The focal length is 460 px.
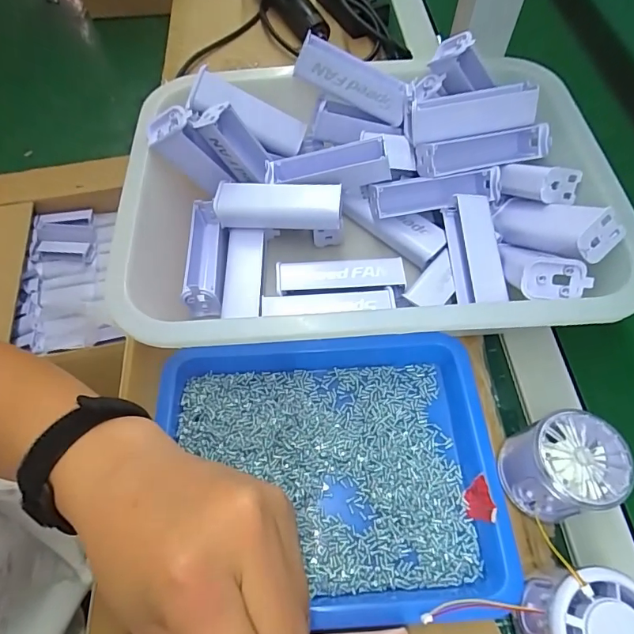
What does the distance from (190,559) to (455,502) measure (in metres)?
0.205

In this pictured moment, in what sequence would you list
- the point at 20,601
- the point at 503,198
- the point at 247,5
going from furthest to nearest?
the point at 247,5
the point at 503,198
the point at 20,601

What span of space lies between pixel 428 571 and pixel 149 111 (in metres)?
0.381

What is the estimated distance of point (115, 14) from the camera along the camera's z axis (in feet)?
5.661

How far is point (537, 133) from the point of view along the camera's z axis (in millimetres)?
373

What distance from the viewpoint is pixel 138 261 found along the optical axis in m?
0.504

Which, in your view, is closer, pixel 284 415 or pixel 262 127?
pixel 284 415

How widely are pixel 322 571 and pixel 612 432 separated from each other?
0.190 m

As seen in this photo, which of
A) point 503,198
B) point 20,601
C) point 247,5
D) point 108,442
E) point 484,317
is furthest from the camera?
point 247,5

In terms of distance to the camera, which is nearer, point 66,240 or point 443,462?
point 443,462

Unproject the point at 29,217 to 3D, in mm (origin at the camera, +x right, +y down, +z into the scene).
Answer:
(-566, -197, 903)

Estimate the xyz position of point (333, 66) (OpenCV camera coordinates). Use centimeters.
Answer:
(1.4, -20.5, 37.4)

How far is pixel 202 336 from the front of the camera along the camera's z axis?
28.0 cm

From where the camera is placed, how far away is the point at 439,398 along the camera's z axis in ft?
1.123

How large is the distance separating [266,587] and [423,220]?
30.3 cm

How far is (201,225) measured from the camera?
1.367 feet

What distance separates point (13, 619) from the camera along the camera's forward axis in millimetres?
308

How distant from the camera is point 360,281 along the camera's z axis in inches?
14.34

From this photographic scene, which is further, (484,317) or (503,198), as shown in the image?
(503,198)

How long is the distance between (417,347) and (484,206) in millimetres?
128

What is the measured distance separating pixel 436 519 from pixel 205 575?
0.189 meters

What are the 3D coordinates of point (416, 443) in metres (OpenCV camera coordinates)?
(0.068, 0.087, 0.325)

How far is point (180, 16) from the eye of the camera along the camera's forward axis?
0.657 m
